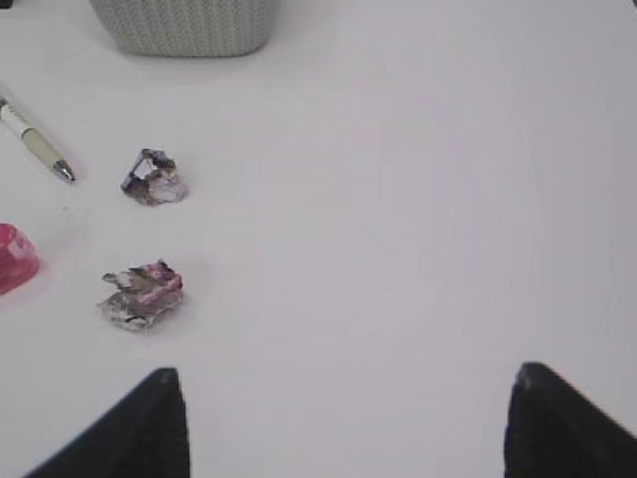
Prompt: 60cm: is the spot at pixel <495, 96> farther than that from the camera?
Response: Nope.

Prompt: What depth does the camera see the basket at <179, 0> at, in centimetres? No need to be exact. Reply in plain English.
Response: Along the camera's viewing axis, the basket at <179, 0> is 48cm out.

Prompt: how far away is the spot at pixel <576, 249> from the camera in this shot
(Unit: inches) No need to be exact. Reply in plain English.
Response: From where the picture was taken, the spot at pixel <576, 249> is about 16in away.

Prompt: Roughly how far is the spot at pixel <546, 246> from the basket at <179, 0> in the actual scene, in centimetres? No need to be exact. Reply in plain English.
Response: The real-world distance between the spot at pixel <546, 246> and the basket at <179, 0> is approximately 30cm.

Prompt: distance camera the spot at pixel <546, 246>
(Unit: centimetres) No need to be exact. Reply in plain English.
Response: In camera coordinates, the spot at pixel <546, 246> has a depth of 42cm.

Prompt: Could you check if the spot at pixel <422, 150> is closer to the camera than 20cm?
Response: Nope.

